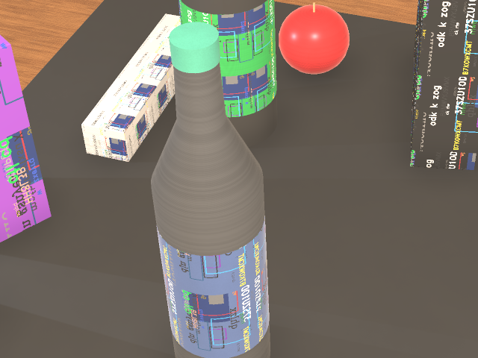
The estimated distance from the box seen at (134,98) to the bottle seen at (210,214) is 373 mm.
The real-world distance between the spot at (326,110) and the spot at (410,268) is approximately 232 mm.
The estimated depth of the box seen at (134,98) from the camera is 1005 mm.
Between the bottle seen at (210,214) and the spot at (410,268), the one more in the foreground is the bottle seen at (210,214).
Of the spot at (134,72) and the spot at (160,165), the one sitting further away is the spot at (134,72).
